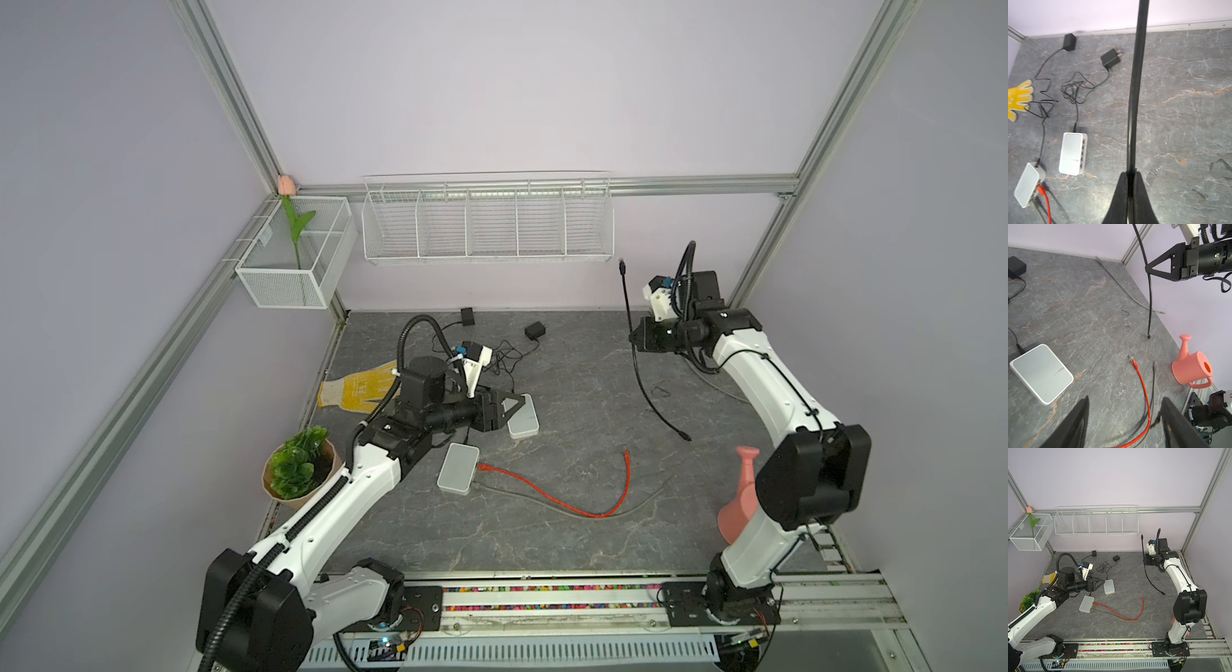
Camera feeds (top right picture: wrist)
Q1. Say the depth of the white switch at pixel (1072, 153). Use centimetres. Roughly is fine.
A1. 37

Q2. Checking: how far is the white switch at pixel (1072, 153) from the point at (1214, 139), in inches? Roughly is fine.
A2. 14

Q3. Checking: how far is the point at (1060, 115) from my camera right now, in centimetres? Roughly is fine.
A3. 44

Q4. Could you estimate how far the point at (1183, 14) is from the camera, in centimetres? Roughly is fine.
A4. 30

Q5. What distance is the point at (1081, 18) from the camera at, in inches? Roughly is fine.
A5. 17

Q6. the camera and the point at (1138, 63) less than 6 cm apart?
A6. No.

